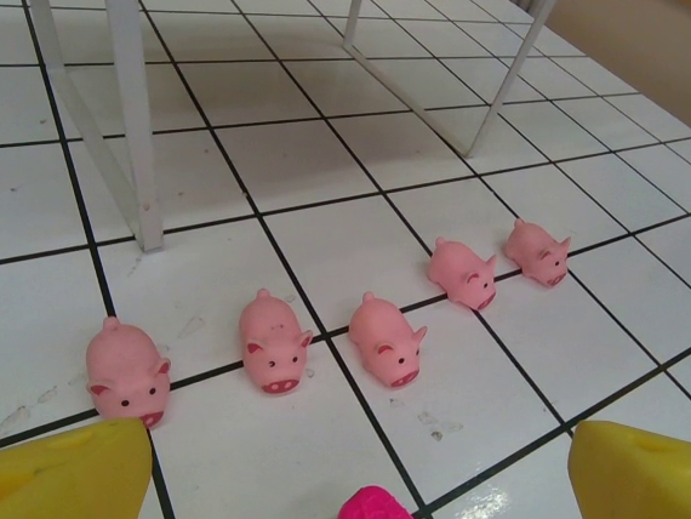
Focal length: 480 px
**Question:** Out of the spot at (540, 169) and the spot at (226, 9), which is closer in?
**Answer:** spot at (540, 169)

**Question:** Using depth, how far is the spot at (114, 115) from the spot at (167, 13)? [cm] Digits only.
**Answer:** 18.8

**Question:** How far away does the spot at (114, 115) sit from the point where this was shot? [cm] Digits only.
**Answer:** 35.5

**Question:** Verify: the spot at (317, 40) has smaller depth from the camera than the spot at (60, 342). Return a boolean.
**Answer:** false

**Question:** Hey, which is nearer the camera, the spot at (167, 13) or the spot at (190, 223)?
**Answer:** spot at (190, 223)

